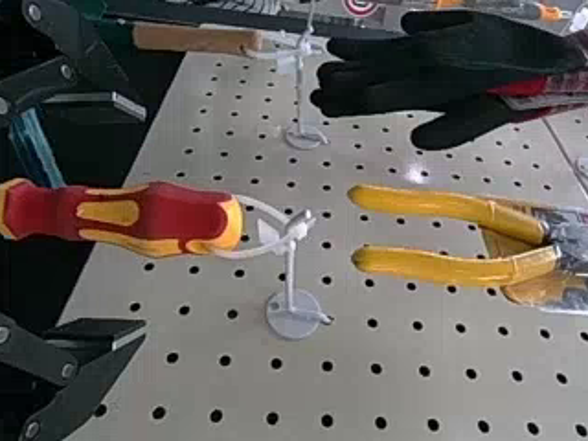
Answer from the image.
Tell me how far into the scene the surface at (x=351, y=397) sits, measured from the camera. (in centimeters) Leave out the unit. 21.9
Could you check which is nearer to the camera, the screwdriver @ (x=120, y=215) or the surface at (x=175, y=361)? screwdriver @ (x=120, y=215)
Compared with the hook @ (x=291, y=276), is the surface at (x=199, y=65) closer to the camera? No
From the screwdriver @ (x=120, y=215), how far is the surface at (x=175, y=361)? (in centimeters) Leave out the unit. 10.4
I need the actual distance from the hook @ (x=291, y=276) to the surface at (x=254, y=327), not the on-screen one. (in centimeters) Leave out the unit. 5.6
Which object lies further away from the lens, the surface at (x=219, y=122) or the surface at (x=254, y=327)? surface at (x=219, y=122)
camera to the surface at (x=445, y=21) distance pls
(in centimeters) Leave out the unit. 30.8
